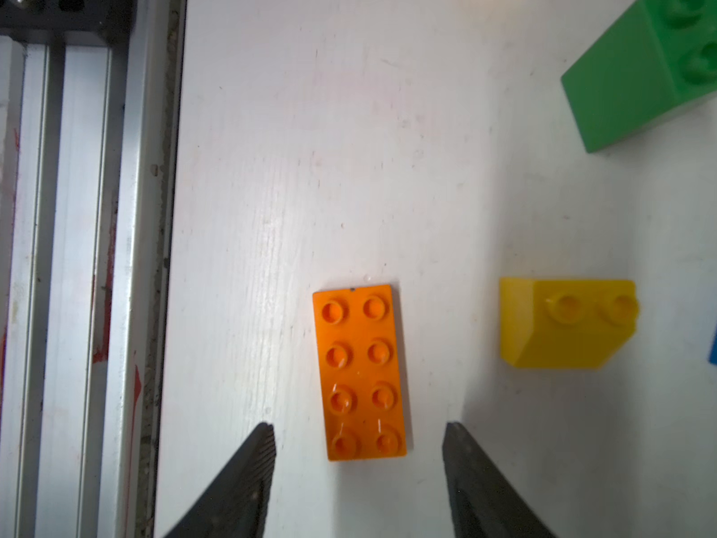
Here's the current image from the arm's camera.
The gap from the gripper tips to the flat orange brick is around 1.1 inches.
